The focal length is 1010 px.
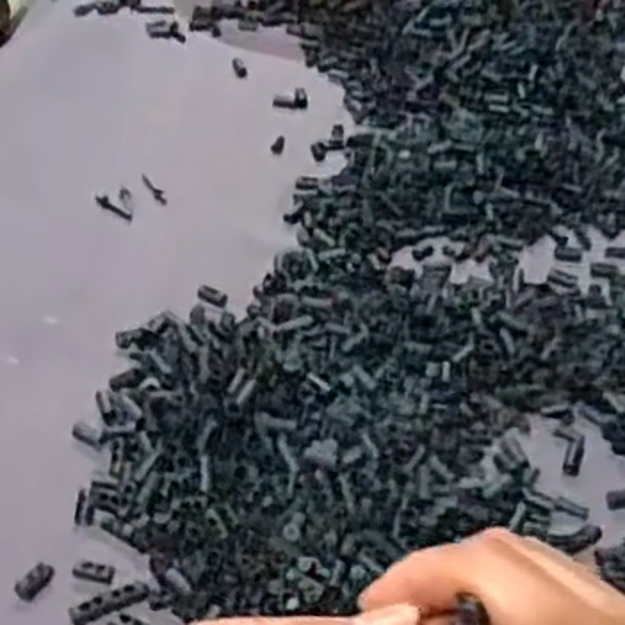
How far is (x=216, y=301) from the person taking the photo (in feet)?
2.088

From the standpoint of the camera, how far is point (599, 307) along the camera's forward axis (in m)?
0.646

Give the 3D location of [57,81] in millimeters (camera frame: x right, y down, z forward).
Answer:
(-213, -194, 845)

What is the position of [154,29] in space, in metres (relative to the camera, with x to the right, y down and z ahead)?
(-0.144, -0.257, 0.923)

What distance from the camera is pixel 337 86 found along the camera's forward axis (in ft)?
2.817

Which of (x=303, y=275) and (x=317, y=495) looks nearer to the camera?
(x=317, y=495)

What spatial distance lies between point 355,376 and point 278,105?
0.334 metres

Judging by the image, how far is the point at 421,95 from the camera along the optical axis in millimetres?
838

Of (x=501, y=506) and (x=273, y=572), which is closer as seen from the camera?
(x=273, y=572)

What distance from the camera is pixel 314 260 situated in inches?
26.05

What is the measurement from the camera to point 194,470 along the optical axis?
49.7 cm

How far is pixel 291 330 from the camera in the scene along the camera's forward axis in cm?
59.4

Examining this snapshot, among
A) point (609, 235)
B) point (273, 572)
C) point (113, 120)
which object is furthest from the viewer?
point (113, 120)

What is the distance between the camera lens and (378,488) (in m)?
0.496

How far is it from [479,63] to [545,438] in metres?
0.400

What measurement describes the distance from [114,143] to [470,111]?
282 millimetres

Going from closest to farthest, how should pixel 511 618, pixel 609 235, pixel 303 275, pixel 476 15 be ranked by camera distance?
pixel 511 618 < pixel 303 275 < pixel 609 235 < pixel 476 15

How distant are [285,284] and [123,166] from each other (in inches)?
7.44

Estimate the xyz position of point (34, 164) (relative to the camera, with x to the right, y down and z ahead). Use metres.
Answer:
(-0.206, -0.110, 0.747)

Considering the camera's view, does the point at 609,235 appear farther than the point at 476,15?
No

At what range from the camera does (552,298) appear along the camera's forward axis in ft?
2.109

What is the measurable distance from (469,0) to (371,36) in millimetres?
90

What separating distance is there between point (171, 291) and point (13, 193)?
6.38 inches
